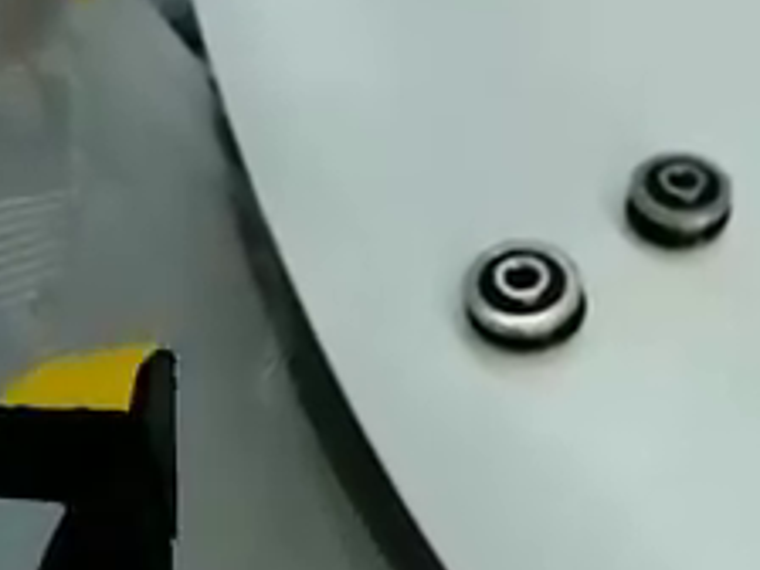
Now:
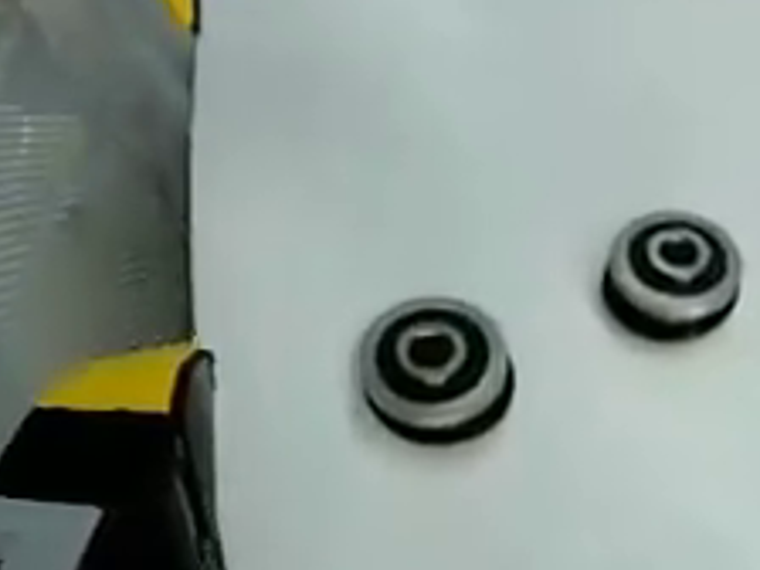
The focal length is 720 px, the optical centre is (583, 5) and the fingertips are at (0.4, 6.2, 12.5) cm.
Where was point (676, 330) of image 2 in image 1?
[690, 239]
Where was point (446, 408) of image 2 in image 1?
[539, 320]
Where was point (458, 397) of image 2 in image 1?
[547, 310]
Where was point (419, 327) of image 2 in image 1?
[509, 262]
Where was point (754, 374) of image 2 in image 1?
[759, 269]
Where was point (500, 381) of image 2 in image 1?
[576, 295]
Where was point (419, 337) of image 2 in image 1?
[510, 269]
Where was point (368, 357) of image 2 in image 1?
[470, 288]
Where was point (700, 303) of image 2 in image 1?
[705, 215]
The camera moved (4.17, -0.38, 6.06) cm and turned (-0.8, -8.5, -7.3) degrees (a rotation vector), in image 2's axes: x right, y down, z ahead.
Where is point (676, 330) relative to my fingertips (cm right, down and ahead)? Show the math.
Match in image 1: (690, 239)
Lens distortion: large, but it has little effect on this depth
Without the rotation = (690, 239) rotated by (0.8, 8.5, 7.3) degrees = (770, 254)
Parallax in x = 770 - 676 = 94 px
Pixels from centre = 770 - 583 = 187 px
Depth = (focal length × move right - pixels from centre × move ahead) / parallax = (720 × 4.17 - 187 × 6.06) / 94 = (3002.4 - 1133.22) / 94 = 1869.18 / 94 = 19.9 cm
Right of the camera ≈ 2.8 cm
Down from the camera ≈ 9.7 cm
From the fingertips = (right, down, depth) - fingertips = (2.8, 9.7, 19.9) - (0.4, 6.2, 12.5) = (2.4, 3.5, 7.4) cm
Is that point where the fingertips would close? no
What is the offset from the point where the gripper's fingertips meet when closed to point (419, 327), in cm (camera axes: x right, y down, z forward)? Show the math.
Match in image 1: (509, 262)
Lens distortion: large, but it has little effect on this depth
Without the rotation = (509, 262) rotated by (0.8, 8.5, 7.3) degrees = (585, 244)
Parallax in x = 585 - 419 = 166 px
Pixels from centre = 585 - 583 = 2 px
Depth = (focal length × move right - pixels from centre × move ahead) / parallax = (720 × 4.17 - 2 × 6.06) / 166 = (3002.4 - 12.12) / 166 = 2990.28 / 166 = 18.0 cm
Right of the camera ≈ -4.5 cm
Down from the camera ≈ 8.8 cm
From the fingertips = (right, down, depth) - fingertips = (-4.5, 8.8, 18.0) - (0.4, 6.2, 12.5) = (-4.9, 2.6, 5.5) cm
Is that point where the fingertips would close? no
